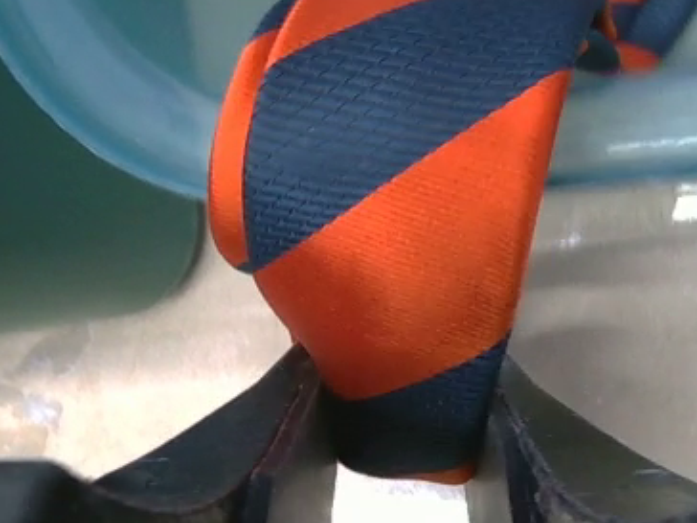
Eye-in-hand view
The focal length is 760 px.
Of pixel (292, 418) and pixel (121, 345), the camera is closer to pixel (292, 418).
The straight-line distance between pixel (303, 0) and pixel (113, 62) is 4 centimetres.
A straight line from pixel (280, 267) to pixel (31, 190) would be 8 centimetres long.
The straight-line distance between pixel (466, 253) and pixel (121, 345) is 15 centimetres.
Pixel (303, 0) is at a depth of 9 centimetres.
